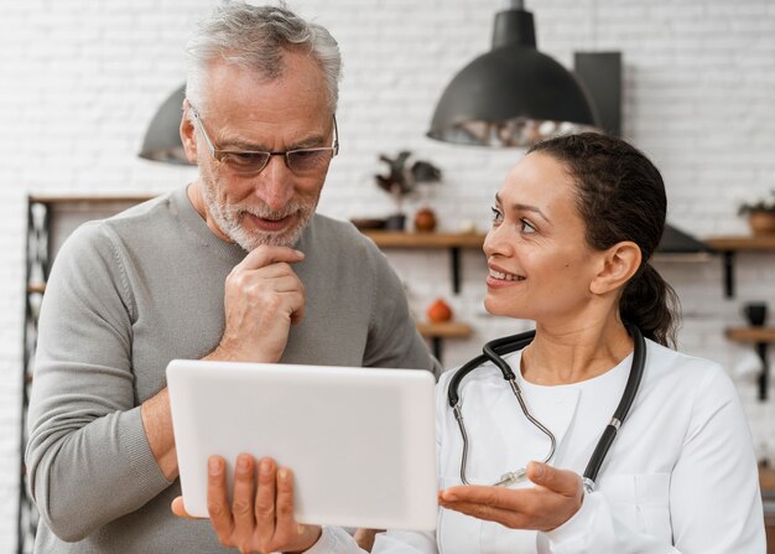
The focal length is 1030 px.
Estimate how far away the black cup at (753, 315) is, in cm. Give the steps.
Edge pixels: (742, 313), (768, 313)
True size ≈ 12.6 cm
Size in pixels = 768 - 742 = 26 px
Distance from the camera = focal length · true size / size in pixels = 1030 · 12.6 / 26 = 499.2 cm
